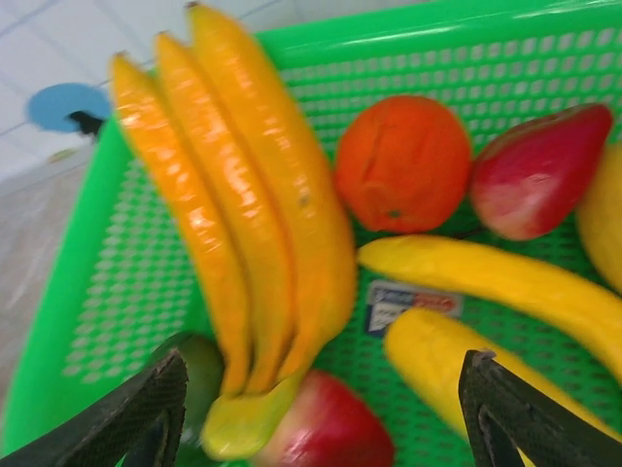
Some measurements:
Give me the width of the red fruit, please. Something like 0.047 metres.
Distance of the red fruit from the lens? The red fruit sits about 0.174 metres away.
